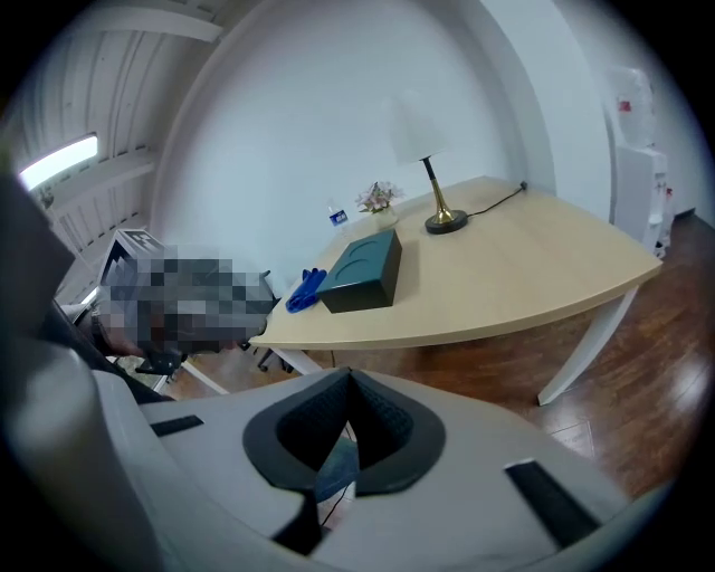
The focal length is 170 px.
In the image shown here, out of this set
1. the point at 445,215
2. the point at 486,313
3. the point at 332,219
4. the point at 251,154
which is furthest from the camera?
the point at 251,154

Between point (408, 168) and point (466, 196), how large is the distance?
441 millimetres

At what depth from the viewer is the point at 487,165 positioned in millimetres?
711

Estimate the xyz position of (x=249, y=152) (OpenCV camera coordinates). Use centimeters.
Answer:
(-81.7, -102.5, 99.7)

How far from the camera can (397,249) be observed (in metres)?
0.42

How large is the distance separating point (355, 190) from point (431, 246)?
0.82 m

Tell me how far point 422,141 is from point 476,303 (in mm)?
368

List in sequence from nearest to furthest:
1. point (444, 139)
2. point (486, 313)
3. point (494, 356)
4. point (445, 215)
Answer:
point (486, 313), point (444, 139), point (445, 215), point (494, 356)

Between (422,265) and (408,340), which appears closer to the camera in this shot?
(408,340)

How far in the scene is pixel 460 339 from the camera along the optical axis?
206 millimetres

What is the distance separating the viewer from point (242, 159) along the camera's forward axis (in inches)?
40.66

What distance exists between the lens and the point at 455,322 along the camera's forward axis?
0.698 ft

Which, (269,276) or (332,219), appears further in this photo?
(269,276)

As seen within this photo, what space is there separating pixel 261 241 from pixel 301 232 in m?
0.47

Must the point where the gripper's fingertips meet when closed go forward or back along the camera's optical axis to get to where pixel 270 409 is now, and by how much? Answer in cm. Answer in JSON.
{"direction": "back", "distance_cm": 5.6}

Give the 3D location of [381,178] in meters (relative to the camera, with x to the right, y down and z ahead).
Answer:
(0.173, -0.650, 0.939)

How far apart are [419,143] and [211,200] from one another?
195.8cm

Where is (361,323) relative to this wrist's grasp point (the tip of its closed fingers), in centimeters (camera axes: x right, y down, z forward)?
(2.1, 2.3, 20.0)

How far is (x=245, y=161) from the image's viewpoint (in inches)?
41.01

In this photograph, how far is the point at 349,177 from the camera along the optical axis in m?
0.98

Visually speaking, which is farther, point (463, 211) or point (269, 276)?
point (269, 276)

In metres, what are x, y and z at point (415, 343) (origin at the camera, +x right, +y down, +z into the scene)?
(0.092, 0.092, 0.236)

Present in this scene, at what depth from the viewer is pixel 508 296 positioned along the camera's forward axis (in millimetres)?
192

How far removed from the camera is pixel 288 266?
5.076 feet

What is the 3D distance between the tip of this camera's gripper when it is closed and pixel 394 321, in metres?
0.18

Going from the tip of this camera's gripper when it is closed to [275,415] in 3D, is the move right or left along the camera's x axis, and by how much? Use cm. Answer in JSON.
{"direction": "left", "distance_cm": 2.1}

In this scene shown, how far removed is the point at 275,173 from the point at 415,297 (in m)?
1.34
